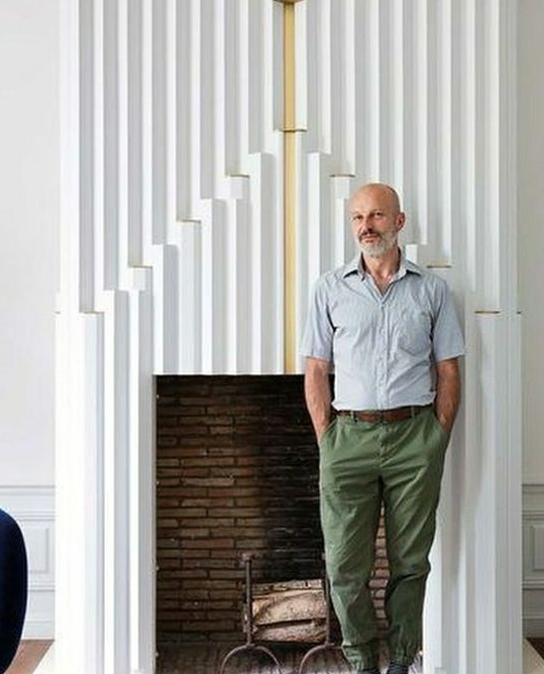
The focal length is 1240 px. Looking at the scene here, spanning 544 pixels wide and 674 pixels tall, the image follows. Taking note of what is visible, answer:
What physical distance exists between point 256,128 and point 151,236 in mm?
536

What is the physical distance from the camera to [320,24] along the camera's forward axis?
441 cm

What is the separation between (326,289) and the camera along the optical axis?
4.24 m

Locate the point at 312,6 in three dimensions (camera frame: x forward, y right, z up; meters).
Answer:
(4.41, 0.14, 1.17)

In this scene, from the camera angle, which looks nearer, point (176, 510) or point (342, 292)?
point (342, 292)

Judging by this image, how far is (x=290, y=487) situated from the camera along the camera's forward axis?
500 centimetres

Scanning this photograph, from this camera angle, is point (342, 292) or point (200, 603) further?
point (200, 603)

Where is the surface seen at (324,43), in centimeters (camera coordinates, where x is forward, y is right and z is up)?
(440, 19, 104)

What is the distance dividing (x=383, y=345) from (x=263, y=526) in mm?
1189

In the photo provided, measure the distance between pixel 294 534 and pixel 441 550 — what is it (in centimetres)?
81

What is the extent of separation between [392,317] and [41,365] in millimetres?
1616

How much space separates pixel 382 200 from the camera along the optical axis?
4126 mm

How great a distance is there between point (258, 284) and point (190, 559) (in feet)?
4.27

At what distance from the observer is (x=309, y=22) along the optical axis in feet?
14.4

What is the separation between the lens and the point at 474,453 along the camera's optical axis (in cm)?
435

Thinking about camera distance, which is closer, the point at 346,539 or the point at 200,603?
the point at 346,539

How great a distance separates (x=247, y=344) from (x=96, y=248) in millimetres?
626

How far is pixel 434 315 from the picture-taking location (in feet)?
13.8

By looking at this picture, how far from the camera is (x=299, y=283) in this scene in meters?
4.37

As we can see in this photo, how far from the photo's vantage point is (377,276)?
4.23 meters

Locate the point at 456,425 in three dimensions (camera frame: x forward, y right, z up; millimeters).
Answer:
(4371, 653, -312)
